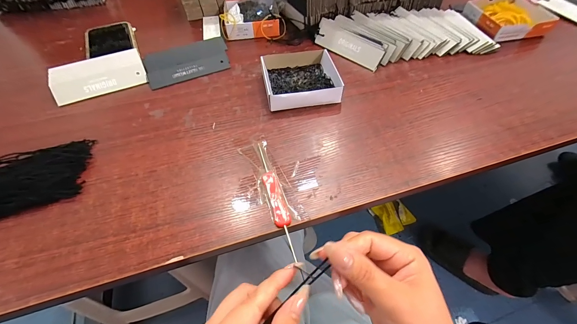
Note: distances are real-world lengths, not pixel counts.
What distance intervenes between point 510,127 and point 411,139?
0.132 m

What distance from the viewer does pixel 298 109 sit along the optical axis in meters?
0.363

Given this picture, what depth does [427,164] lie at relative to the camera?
30.0cm

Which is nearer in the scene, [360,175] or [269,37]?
[360,175]

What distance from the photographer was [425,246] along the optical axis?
38.67 inches

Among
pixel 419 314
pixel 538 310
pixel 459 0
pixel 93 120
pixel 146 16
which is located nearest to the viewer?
pixel 419 314

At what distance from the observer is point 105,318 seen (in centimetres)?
70.5

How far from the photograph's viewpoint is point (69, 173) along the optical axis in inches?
11.34

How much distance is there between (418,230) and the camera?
100.0cm

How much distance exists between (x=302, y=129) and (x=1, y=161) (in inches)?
13.12

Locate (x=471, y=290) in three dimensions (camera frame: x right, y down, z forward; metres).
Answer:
(0.628, 0.443, 0.888)

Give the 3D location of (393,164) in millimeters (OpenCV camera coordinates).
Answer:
(121, 3, 299)

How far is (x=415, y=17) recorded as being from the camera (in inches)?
18.61

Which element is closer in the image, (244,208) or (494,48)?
(244,208)

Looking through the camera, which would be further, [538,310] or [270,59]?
[538,310]

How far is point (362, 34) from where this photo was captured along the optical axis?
43.2 cm

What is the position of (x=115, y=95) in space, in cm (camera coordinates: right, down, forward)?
(-26.1, -10.1, 38.8)

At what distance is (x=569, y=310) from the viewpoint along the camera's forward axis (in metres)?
0.841

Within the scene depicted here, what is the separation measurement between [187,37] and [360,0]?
335mm

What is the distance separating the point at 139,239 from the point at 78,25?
0.526 meters

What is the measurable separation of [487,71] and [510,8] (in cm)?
17.2

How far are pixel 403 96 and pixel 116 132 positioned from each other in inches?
15.73

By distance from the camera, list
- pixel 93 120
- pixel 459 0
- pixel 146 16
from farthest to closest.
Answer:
1. pixel 459 0
2. pixel 146 16
3. pixel 93 120
